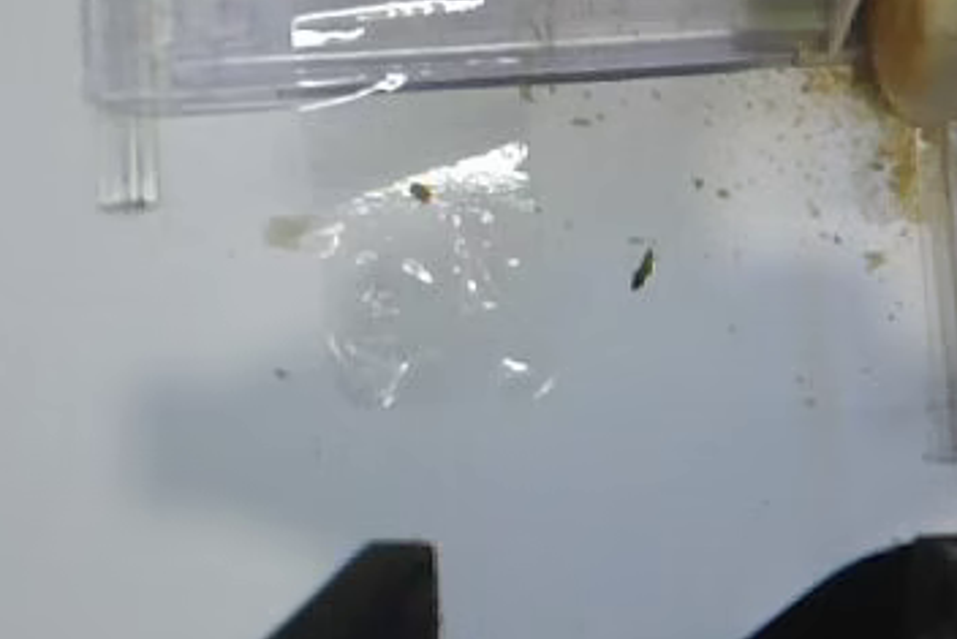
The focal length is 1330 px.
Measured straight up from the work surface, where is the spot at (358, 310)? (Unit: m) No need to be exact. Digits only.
0.00
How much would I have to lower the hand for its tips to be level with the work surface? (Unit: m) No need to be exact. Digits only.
0.15
